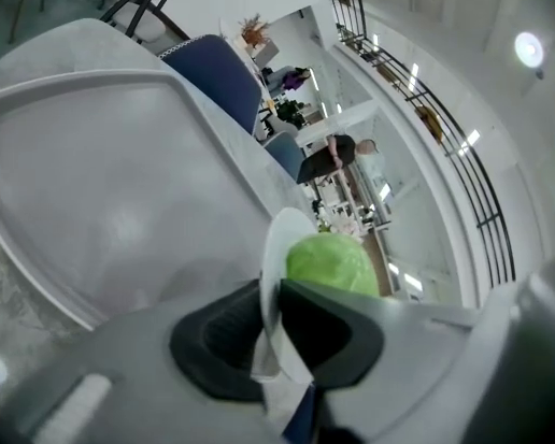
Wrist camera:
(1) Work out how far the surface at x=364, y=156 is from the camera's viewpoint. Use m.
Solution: Roughly 2.446 meters from the viewpoint.
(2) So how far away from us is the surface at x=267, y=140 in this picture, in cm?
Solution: It's roughly 62.7 centimeters from the lens.
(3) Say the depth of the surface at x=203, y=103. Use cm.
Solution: The depth is 26.3 centimeters.
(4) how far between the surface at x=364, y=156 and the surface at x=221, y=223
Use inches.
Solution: Close to 115.5 inches.
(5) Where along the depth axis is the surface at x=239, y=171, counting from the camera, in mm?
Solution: 266 millimeters, roughly.
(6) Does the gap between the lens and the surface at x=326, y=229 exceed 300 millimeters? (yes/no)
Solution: yes
